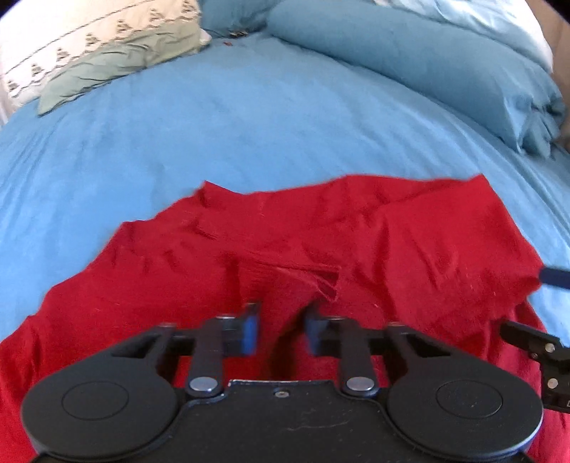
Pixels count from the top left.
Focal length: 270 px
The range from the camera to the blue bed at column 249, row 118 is 0.33 m.
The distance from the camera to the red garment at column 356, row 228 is 0.20 m.
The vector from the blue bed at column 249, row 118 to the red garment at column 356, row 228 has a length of 0.23 m.
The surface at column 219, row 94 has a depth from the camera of 0.39 m.
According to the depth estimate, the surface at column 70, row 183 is 0.26 m from the camera.
